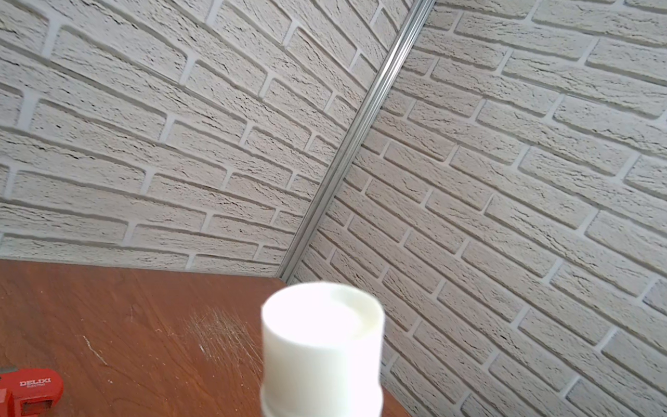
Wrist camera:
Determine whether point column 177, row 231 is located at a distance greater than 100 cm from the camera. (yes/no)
no
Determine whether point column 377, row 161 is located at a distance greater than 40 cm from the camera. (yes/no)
yes
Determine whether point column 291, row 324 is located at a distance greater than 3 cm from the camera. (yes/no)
yes
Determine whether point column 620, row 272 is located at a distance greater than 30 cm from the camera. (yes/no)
yes
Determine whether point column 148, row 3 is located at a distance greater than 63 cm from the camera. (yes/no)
no
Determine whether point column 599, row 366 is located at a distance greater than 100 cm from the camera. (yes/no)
no
